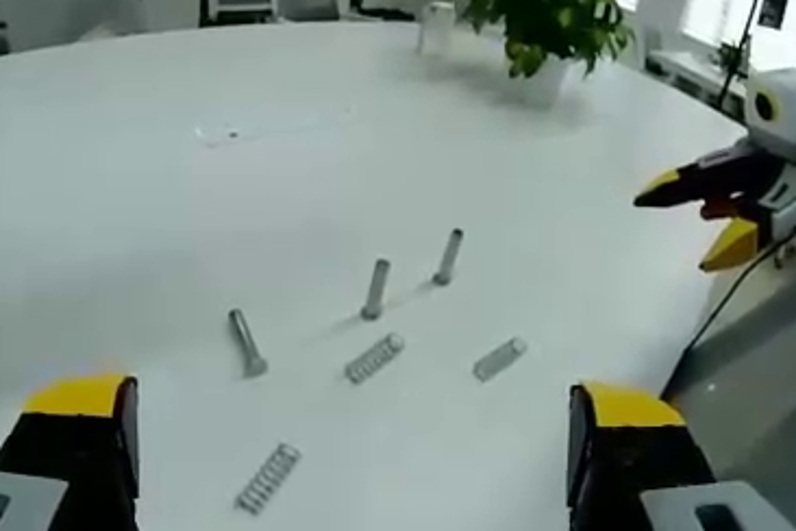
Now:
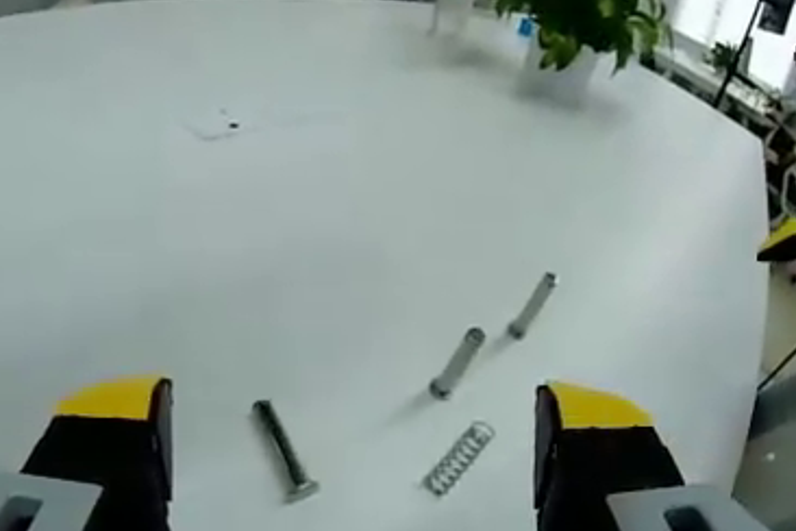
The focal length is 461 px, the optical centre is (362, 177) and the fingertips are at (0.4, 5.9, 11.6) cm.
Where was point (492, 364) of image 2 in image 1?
[416, 300]
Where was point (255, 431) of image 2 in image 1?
[227, 331]
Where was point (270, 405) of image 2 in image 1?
[241, 313]
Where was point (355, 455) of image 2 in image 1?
[297, 352]
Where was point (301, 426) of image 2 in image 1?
[260, 329]
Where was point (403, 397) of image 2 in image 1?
[339, 317]
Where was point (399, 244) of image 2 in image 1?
[356, 218]
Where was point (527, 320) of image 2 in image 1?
[448, 270]
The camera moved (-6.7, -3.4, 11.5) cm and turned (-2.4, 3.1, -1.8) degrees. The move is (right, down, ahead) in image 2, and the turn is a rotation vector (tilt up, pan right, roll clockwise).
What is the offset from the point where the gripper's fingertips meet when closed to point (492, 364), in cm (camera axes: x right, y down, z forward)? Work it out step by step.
In image 1: (416, 300)
Lens distortion: too large to triangulate
Depth: about 28.8 cm
Right of the camera: about 8.9 cm
Down from the camera: about 12.8 cm
Offset = (right, down, depth) - fingertips = (8.9, 12.8, 28.8) - (0.4, 5.9, 11.6) = (8.5, 6.9, 17.2) cm
Between the fingers? no
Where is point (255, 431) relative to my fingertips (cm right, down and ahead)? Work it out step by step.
In image 1: (227, 331)
Lens distortion: too large to triangulate
Depth: about 21.6 cm
Right of the camera: about -5.7 cm
Down from the camera: about 13.6 cm
Offset = (right, down, depth) - fingertips = (-5.7, 13.6, 21.6) - (0.4, 5.9, 11.6) = (-6.1, 7.7, 10.0) cm
Between the fingers? no
